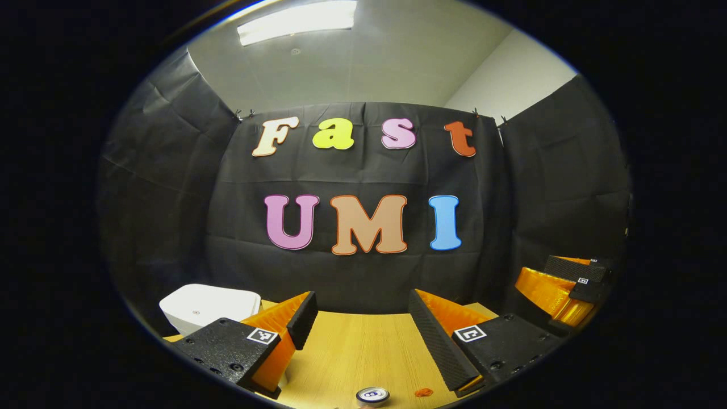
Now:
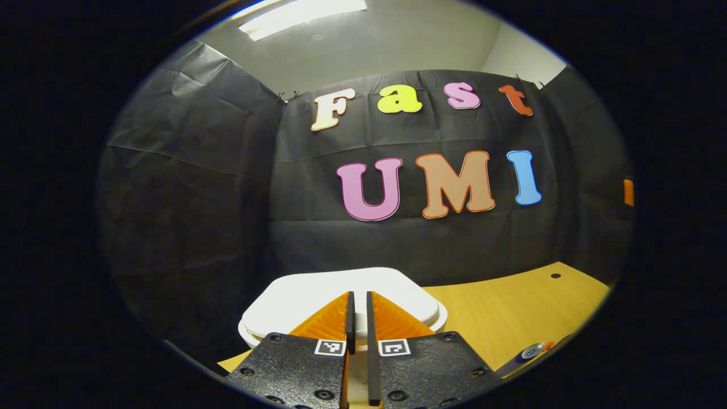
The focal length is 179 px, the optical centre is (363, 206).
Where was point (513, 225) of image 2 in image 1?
[425, 268]
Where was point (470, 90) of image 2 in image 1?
[410, 127]
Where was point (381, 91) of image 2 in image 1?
[321, 124]
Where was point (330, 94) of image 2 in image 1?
[277, 120]
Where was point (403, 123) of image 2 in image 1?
[331, 160]
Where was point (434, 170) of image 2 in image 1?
[346, 211]
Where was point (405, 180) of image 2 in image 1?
[320, 217]
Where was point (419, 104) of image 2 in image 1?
[351, 142]
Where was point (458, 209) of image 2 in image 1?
[366, 249]
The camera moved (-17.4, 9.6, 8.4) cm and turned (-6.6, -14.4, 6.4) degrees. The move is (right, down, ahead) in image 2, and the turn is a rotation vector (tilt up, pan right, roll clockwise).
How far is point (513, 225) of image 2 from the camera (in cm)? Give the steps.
Same point in image 1: (425, 268)
Lens distortion: too large to triangulate
Depth ≈ 57.9 cm
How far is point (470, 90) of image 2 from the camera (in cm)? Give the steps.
Same point in image 1: (410, 127)
Lens distortion: too large to triangulate
Depth ≈ 62.8 cm
